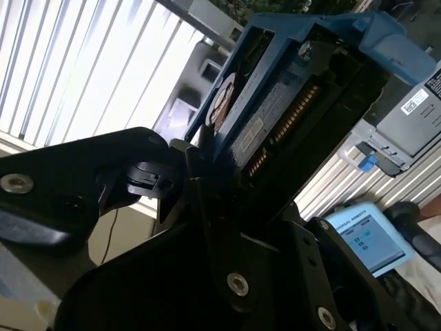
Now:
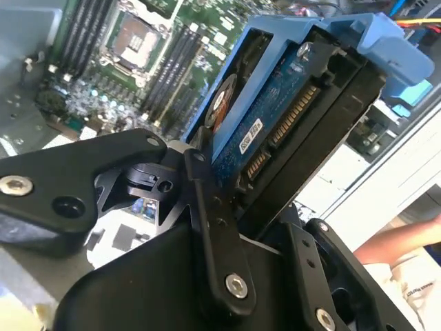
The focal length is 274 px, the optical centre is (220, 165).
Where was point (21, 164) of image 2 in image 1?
on the gripper
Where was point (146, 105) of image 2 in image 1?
out of view
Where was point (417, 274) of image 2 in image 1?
out of view
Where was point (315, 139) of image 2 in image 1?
moved
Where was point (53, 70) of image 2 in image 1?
out of view
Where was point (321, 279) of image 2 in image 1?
on the gripper
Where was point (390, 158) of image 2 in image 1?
out of view
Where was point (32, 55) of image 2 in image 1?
out of view
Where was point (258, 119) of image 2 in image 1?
moved
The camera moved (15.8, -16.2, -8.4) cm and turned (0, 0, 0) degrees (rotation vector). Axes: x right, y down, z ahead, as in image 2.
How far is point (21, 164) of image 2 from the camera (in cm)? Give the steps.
In image 1: it moves with the camera, so can't triangulate
Estimated depth ≈ 6.9 cm
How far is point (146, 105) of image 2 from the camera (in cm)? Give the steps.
In image 1: out of view, so can't triangulate
Estimated depth ≈ 40.8 cm
